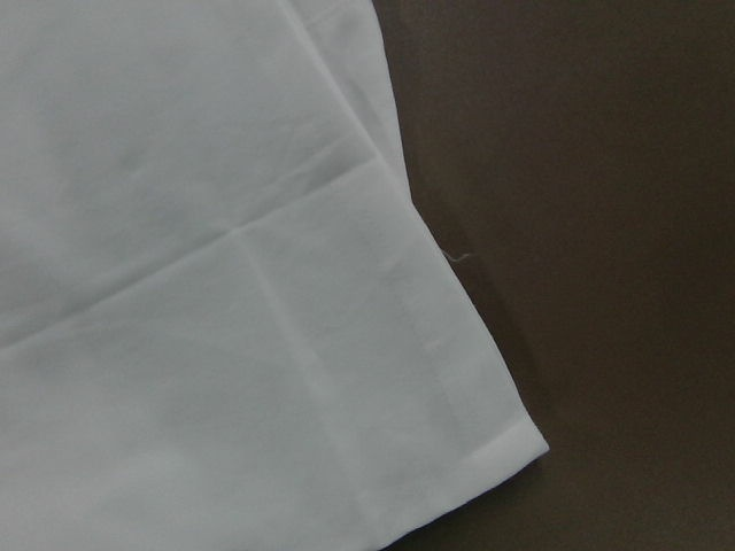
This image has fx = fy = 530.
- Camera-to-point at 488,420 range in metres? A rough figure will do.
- About 0.20 m from the camera.
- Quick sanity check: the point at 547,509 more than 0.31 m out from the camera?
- No
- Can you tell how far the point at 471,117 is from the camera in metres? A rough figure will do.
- Looks like 0.20 m.
